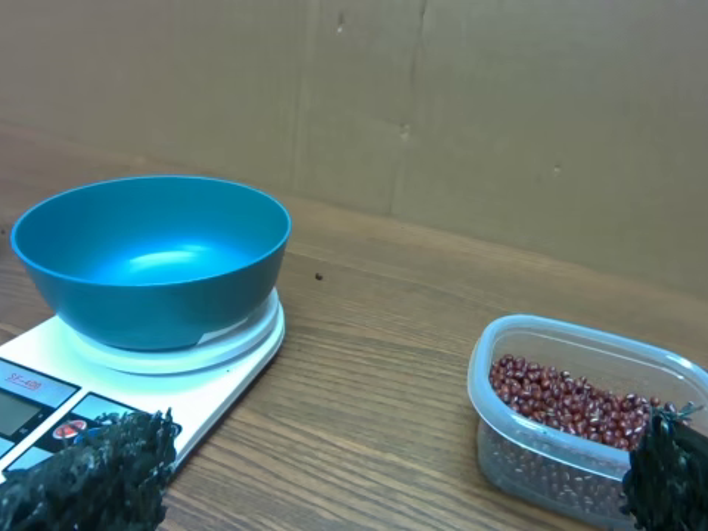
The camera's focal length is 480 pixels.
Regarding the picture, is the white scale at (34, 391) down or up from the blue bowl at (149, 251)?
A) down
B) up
A) down
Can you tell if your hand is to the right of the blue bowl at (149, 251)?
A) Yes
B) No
A) Yes
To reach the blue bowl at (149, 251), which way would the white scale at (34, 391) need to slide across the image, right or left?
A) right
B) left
A) right
